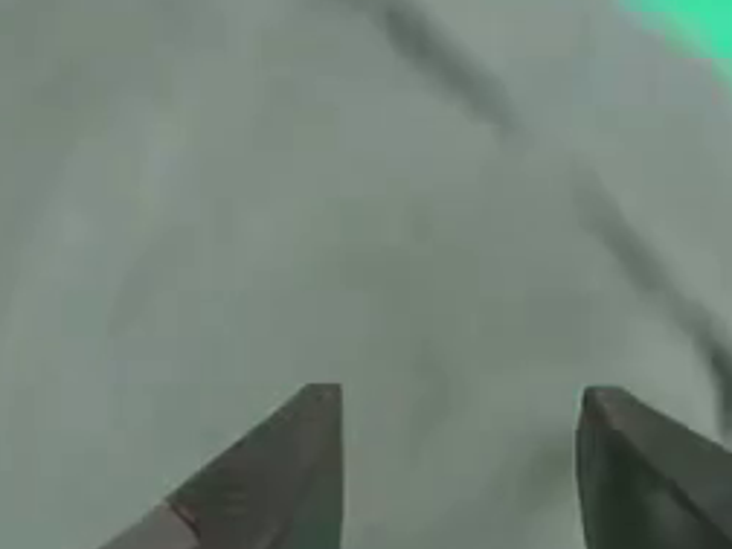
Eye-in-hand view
Question: What is the depth value of point column 730, row 547?
A: 2.7 in
B: 9.8 in
C: 5.2 in
Answer: A

Question: Point column 259, row 434 further away than point column 358, row 408?
A: Yes
B: No
Answer: B

Question: What's the 3D distance point column 259, row 434 to point column 358, row 408?
A: 10.2 in
B: 6.3 in
C: 2.4 in
D: 3.8 in
Answer: B

Question: How far into the scene is point column 681, row 515, counting from the camera?
A: 3.0 in
B: 1.7 in
Answer: A

Question: How far is point column 681, row 515 from point column 730, row 547?
Answer: 0.3 in

